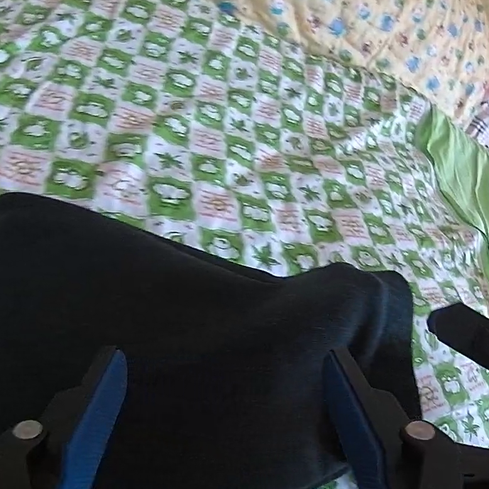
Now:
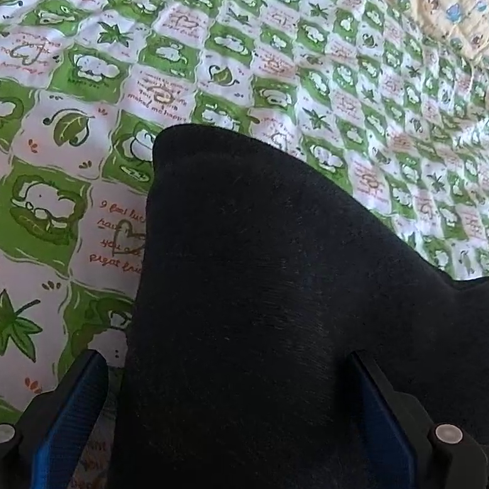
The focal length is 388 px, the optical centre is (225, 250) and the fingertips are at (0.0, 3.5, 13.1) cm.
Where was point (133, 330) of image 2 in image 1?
out of view
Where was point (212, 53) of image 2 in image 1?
[74, 122]
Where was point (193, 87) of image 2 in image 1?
[52, 155]
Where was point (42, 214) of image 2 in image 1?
out of view
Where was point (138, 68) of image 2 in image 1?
[8, 149]
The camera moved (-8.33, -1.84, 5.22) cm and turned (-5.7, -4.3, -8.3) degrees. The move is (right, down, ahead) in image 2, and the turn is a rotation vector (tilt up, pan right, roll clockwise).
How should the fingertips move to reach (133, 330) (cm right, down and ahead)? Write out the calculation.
Match in image 1: out of view, so can't triangulate
Depth ≈ 11.4 cm
Right of the camera ≈ -2.8 cm
Down from the camera ≈ 2.5 cm
From the fingertips = (right, down, depth) - fingertips = (-2.8, 2.5, 11.4) - (0.0, 3.5, 13.1) = (-2.8, -1.0, -1.7) cm
Between the fingers? maybe
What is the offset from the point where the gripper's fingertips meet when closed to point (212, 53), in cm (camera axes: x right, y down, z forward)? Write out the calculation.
Match in image 1: (74, 122)
Lens distortion: too large to triangulate
Depth ≈ 26.0 cm
Right of the camera ≈ -0.9 cm
Down from the camera ≈ -14.5 cm
From the fingertips = (right, down, depth) - fingertips = (-0.9, -14.5, 26.0) - (0.0, 3.5, 13.1) = (-0.9, -18.0, 12.9) cm
Between the fingers? no
